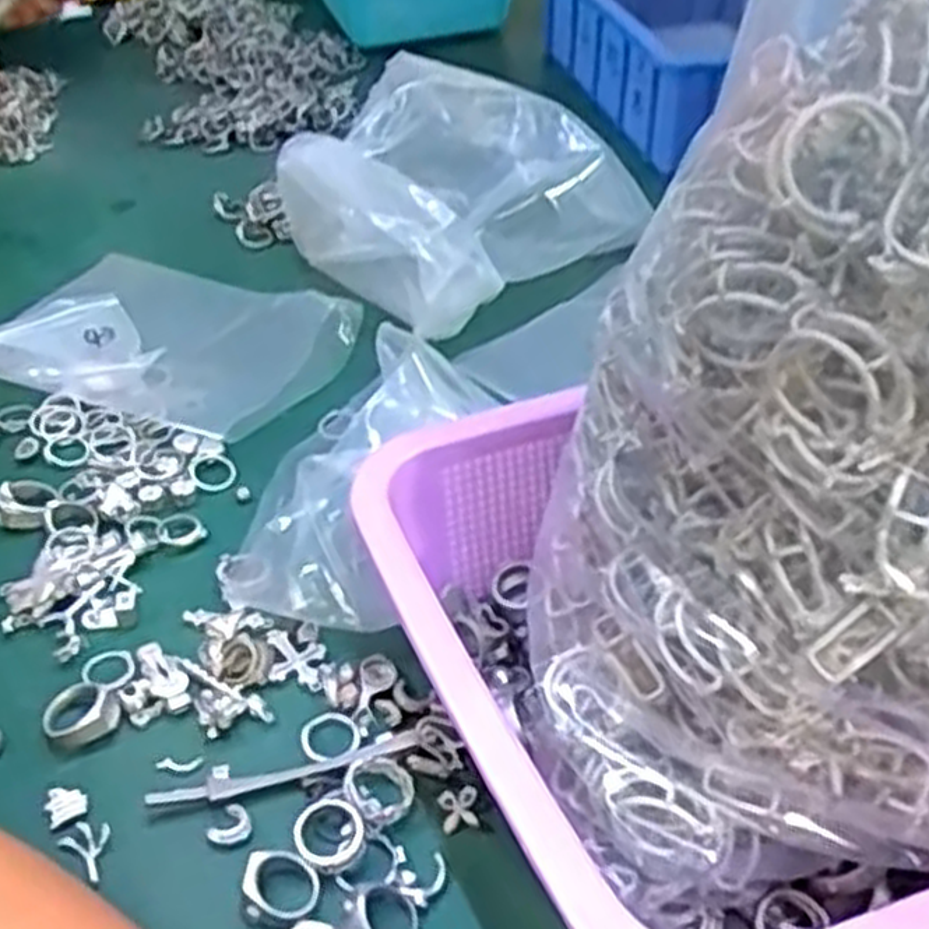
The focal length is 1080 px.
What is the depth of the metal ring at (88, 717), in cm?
40.1
